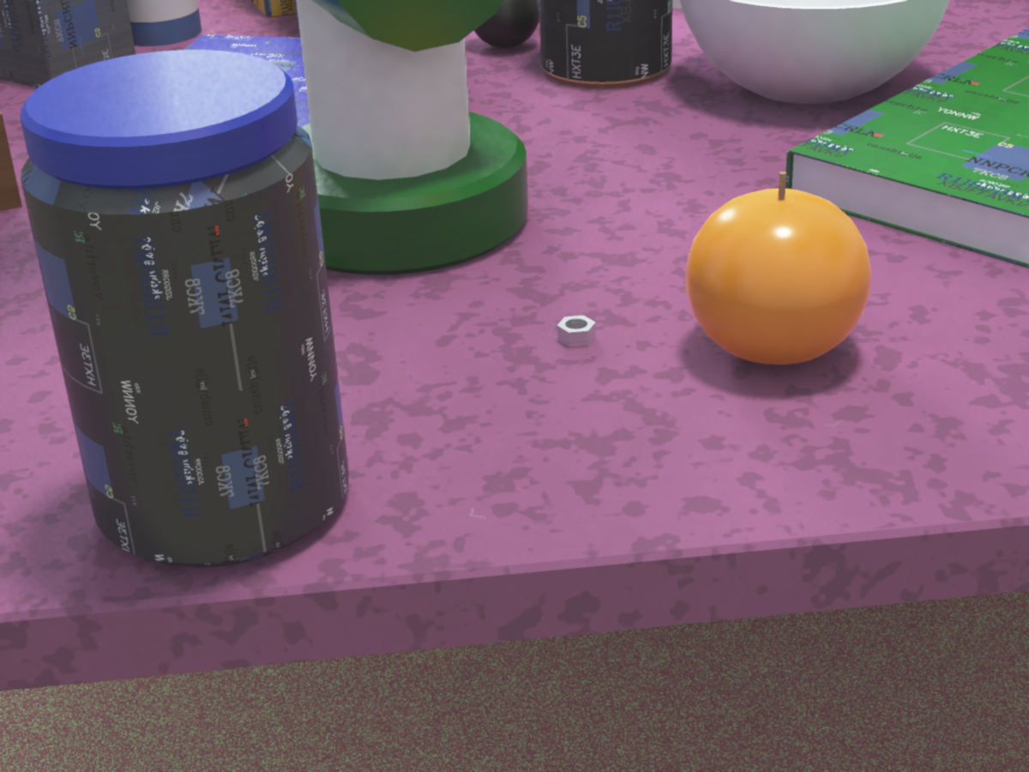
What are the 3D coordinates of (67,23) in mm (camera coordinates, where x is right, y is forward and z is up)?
(-254, 872, 205)

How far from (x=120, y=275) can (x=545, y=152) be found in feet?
1.236

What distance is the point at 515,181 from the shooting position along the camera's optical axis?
2.189 feet

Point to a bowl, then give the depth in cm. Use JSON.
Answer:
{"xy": [812, 43], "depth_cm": 75.7}

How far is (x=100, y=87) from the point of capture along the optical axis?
1.452 feet

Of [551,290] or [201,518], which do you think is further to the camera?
[551,290]

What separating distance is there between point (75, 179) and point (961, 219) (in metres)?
0.387

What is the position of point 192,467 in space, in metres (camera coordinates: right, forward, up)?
(-0.095, 0.454, -0.024)

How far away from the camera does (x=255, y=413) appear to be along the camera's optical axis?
0.452 m

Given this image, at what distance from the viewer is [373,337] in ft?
1.988

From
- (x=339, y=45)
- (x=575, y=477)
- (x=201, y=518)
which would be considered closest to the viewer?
(x=201, y=518)

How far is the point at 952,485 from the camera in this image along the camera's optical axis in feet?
1.645

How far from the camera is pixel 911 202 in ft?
2.179

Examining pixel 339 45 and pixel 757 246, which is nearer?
pixel 757 246

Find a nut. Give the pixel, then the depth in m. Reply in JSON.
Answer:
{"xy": [576, 331], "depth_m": 0.589}

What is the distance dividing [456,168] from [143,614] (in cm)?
26.9

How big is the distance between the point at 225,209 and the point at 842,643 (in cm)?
132.4

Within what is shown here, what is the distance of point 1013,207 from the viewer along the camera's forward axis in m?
0.634

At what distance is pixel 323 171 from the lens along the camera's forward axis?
0.665 meters
